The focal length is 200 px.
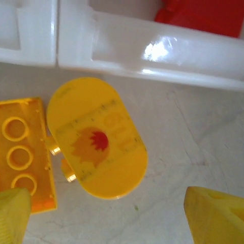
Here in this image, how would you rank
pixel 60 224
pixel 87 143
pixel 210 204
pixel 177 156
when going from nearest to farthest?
1. pixel 210 204
2. pixel 87 143
3. pixel 60 224
4. pixel 177 156

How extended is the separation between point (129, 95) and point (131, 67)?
40 millimetres

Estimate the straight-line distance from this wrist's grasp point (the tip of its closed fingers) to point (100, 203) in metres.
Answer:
0.04

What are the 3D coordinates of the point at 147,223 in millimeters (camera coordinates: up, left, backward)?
(-70, -17, -139)

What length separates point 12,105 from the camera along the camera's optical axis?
106mm

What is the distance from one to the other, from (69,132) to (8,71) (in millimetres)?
58

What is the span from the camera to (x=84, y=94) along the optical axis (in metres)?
0.10

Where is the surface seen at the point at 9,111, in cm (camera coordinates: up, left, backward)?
(0.6, 6.2, -10.5)

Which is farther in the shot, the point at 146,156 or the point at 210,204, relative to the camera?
the point at 146,156

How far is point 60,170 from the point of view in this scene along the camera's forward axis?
0.400 feet

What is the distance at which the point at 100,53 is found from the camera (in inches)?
3.52

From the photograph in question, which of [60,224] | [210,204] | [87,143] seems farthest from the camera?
[60,224]

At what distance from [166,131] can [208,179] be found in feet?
0.16

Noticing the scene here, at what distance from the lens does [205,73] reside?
0.10 metres

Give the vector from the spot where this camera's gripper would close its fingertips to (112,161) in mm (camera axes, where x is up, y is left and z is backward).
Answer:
(16, -3, -7)

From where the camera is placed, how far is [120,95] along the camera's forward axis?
0.438 feet

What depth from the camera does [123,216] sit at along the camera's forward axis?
134 mm

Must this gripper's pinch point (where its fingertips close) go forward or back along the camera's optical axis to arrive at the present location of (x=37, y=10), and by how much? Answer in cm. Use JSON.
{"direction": "back", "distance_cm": 2.1}

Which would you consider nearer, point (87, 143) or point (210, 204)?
point (210, 204)

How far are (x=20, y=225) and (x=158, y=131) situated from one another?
9.9 cm

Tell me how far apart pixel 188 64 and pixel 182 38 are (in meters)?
0.01

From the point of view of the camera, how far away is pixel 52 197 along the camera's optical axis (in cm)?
11.0

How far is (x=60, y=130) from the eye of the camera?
0.09m

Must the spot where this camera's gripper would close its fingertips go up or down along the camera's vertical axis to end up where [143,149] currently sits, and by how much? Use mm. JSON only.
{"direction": "up", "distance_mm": 22}

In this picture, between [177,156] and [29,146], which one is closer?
[29,146]

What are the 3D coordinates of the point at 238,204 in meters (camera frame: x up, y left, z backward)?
(-0.030, -0.042, -0.075)

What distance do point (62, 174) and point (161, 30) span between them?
0.10m
